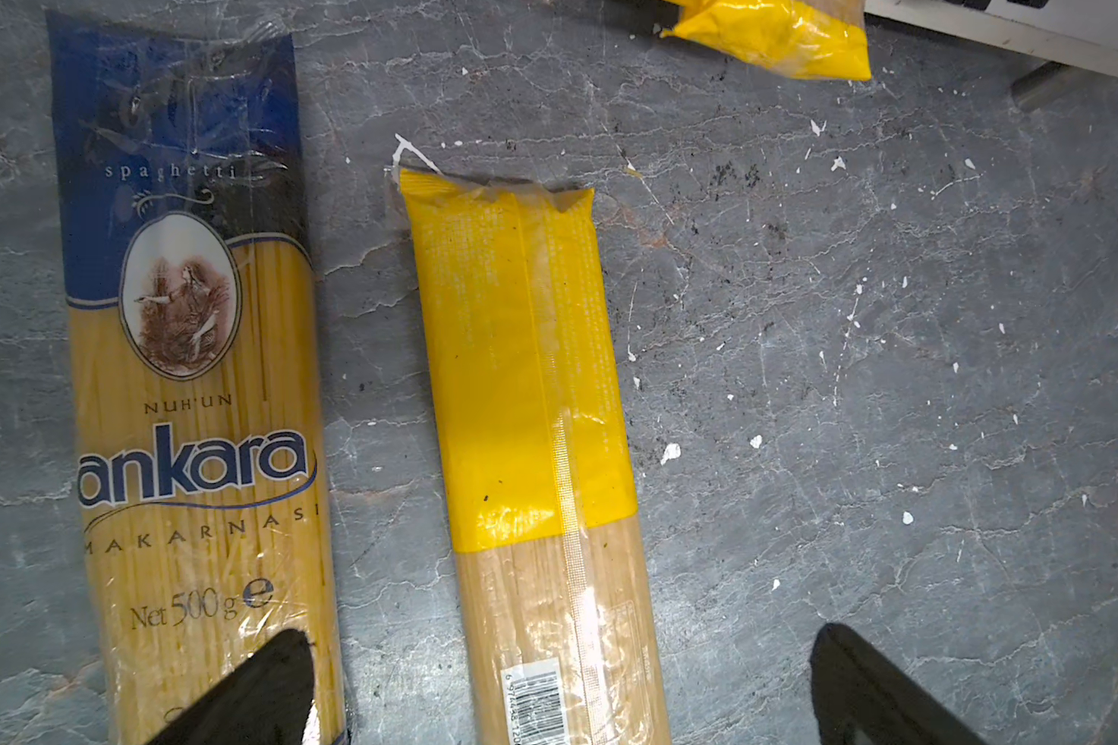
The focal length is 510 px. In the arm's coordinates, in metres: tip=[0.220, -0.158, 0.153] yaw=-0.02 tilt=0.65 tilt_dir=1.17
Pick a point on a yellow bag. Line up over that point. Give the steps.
Yellow bag: pixel (780, 14)
Where the gripper would land: (477, 545)
Offset right in the image ≈ 0.103 m
Offset up in the image ≈ 0.191 m
Image right, in the arm's axes = (cos(yaw), sin(yaw)) = (cos(-0.02), sin(-0.02)) = (1.000, -0.020)
Image up, in the arm's axes = (-sin(yaw), cos(yaw)) = (0.020, 1.000)
Move = offset right × image right + offset up × image up = 0.103 × (1.000, -0.020) + 0.191 × (0.020, 1.000) = (0.107, 0.189) m
Target = tip + move = (0.220, -0.158) + (0.107, 0.189) = (0.327, 0.031) m
Distance to move = √(0.107² + 0.189²) = 0.217 m
Lined up to begin with (within 0.02 m)? 0.217 ≥ 0.02, so no
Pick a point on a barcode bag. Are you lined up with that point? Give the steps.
Barcode bag: pixel (522, 365)
Where the gripper would land: (477, 545)
Offset right in the image ≈ 0.018 m
Offset up in the image ≈ 0.070 m
Image right, in the arm's axes = (cos(yaw), sin(yaw)) = (cos(-0.02), sin(-0.02)) = (1.000, -0.020)
Image up, in the arm's axes = (-sin(yaw), cos(yaw)) = (0.020, 1.000)
Move = offset right × image right + offset up × image up = 0.018 × (1.000, -0.020) + 0.070 × (0.020, 1.000) = (0.019, 0.070) m
Target = tip + move = (0.220, -0.158) + (0.019, 0.070) = (0.239, -0.088) m
Distance to move = √(0.019² + 0.070²) = 0.073 m
Lined up (within 0.02 m)? 0.073 ≥ 0.02, so no
